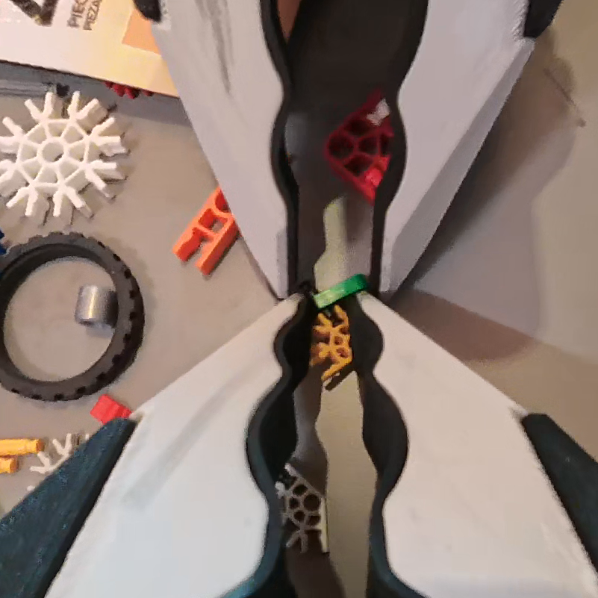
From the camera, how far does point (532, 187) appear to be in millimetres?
156

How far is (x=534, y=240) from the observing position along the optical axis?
15.2cm

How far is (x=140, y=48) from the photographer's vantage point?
17.6 cm

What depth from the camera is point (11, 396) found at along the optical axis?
0.526 feet

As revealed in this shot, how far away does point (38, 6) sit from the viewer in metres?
0.183

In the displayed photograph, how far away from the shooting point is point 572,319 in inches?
5.66
